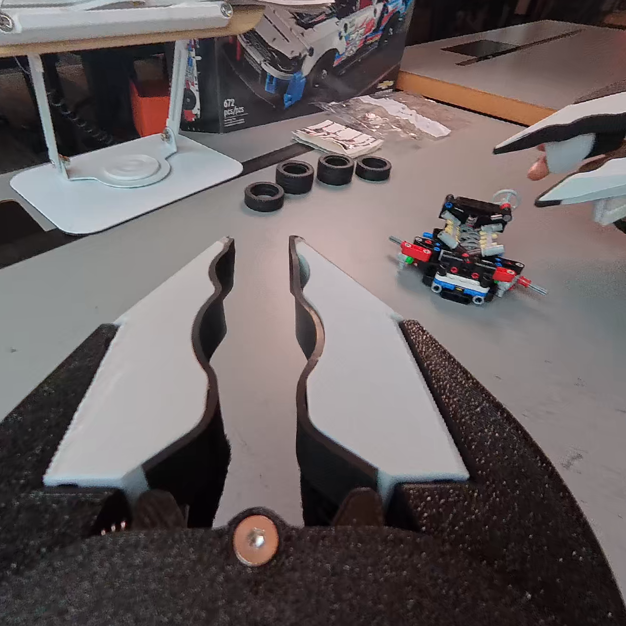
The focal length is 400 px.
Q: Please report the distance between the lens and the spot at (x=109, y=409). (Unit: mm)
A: 72 mm
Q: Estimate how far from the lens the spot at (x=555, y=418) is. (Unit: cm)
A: 27.0 cm
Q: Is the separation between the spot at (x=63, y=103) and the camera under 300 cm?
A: yes
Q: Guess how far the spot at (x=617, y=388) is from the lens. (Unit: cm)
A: 29.4 cm
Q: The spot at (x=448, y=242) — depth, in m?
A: 0.344 m
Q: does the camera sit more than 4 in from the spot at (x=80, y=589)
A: no
